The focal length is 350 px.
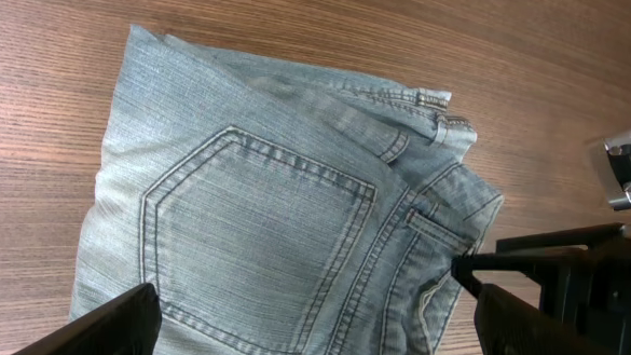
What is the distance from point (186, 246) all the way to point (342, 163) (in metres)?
0.130

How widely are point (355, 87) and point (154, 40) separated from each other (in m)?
0.149

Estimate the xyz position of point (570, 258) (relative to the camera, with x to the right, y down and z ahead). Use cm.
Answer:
(12.5, 4.0, 16.8)

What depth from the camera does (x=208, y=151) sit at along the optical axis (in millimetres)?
247

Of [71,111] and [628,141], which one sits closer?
[628,141]

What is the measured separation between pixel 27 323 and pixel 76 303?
1.16 inches

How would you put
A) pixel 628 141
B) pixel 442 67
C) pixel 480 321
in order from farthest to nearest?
pixel 442 67 → pixel 628 141 → pixel 480 321

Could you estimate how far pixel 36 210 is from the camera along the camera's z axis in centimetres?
22.4

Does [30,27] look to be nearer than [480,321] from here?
No

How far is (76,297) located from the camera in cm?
23.4

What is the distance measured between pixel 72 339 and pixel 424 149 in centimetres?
27.2

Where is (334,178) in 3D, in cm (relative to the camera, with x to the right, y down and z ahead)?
(1.5, 0.1, 27.3)

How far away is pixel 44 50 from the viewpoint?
0.217 m

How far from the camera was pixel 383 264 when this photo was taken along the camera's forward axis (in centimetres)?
29.6

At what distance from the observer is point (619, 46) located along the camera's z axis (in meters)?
0.383

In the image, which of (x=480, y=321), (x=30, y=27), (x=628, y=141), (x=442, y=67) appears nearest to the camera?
(x=480, y=321)

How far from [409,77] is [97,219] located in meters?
0.262

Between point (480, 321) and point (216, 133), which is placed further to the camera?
point (216, 133)

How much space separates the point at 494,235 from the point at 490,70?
162mm

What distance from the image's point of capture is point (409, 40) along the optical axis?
0.297 metres

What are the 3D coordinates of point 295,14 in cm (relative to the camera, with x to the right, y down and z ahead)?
(-1.5, -12.3, 26.4)

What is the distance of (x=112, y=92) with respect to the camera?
23.1 centimetres

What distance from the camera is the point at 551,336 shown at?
6.5 cm
